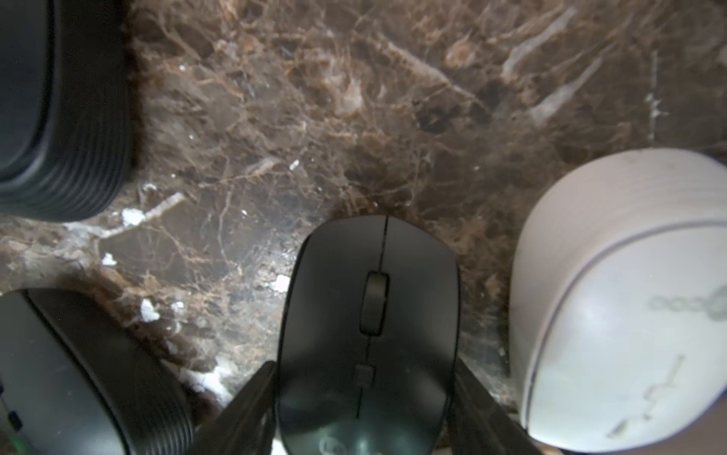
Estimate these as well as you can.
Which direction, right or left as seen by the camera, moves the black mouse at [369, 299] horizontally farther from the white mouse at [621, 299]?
Left.
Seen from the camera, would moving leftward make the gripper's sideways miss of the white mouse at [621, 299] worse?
Yes.
